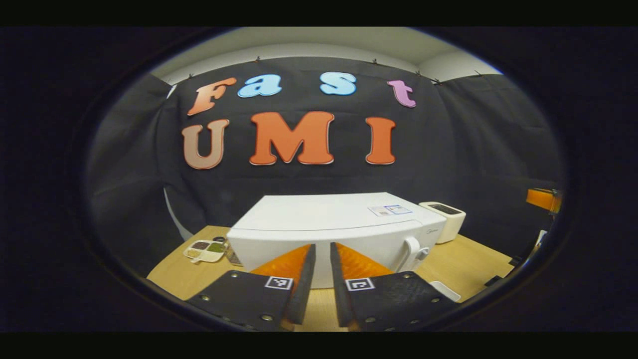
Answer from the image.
For point (358, 74) versus point (380, 232), closer to the camera is point (380, 232).
Measured from the camera, point (281, 66) is 0.676 m away.
By my estimate, point (190, 228) is 0.762 m from the camera.
The range from the camera to point (217, 161) is 0.688 m.
Along the camera's viewing axis, point (203, 149) is 0.671 m out.
The segment joining point (281, 66) and point (217, 161) has a length of 0.719 m.
